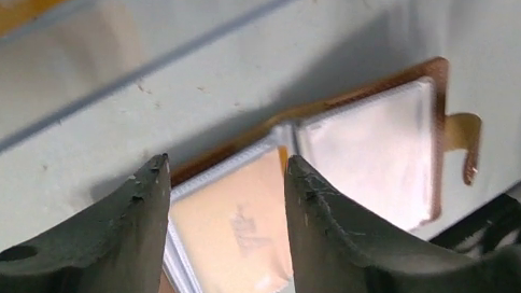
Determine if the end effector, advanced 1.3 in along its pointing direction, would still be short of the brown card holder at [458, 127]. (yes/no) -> yes
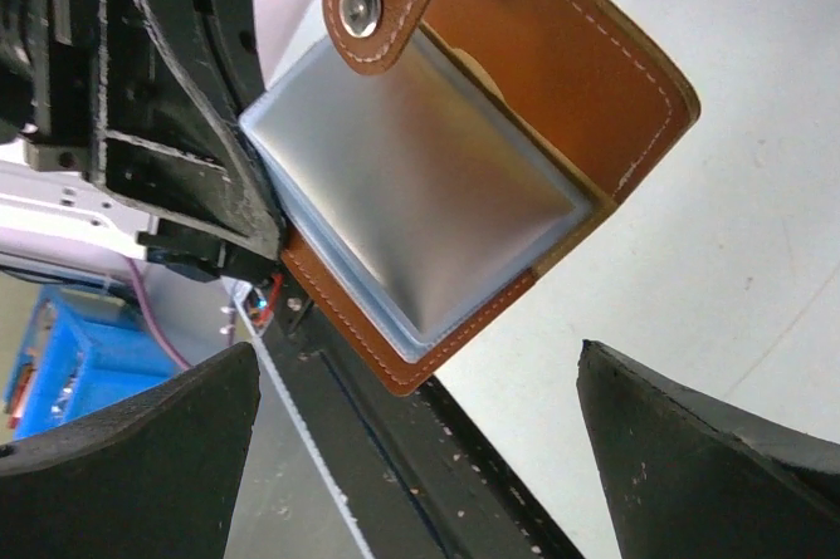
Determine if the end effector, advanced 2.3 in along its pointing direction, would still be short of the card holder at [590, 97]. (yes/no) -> no
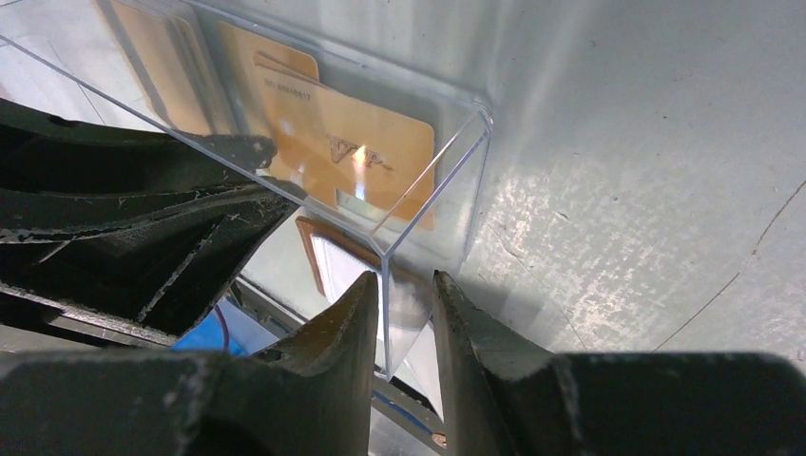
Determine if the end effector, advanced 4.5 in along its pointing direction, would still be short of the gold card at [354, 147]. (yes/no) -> no
